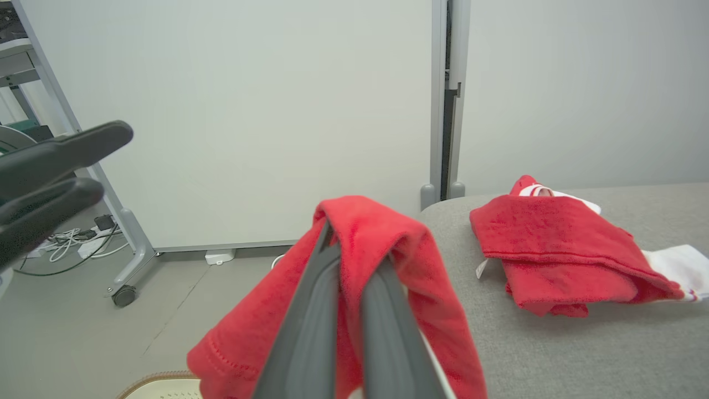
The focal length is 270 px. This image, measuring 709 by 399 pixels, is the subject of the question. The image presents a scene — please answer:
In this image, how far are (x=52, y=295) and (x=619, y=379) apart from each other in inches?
58.13

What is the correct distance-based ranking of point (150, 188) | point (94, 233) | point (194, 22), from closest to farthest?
point (194, 22) < point (150, 188) < point (94, 233)

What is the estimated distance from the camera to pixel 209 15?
59.5cm

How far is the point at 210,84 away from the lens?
0.671 m

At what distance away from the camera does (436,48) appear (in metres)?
0.603

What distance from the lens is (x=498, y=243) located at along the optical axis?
267 millimetres

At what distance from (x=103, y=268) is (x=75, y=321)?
268mm

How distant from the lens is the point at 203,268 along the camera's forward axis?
954 mm

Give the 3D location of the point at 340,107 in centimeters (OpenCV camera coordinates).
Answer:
(-2.7, -22.8, 68.0)

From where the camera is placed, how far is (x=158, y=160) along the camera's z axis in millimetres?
787

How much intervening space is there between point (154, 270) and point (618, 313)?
121.7cm

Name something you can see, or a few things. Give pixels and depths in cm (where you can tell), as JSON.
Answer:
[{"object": "fabric", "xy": [382, 221]}, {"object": "castor leg", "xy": [124, 294], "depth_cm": 82.9}]

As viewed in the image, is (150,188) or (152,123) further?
(150,188)

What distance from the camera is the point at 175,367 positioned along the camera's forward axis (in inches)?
25.05

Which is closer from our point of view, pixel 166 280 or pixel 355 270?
pixel 355 270

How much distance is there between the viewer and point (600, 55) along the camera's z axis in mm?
569

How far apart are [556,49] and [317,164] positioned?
624mm

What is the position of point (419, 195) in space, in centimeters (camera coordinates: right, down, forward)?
(19.8, -0.9, 79.2)
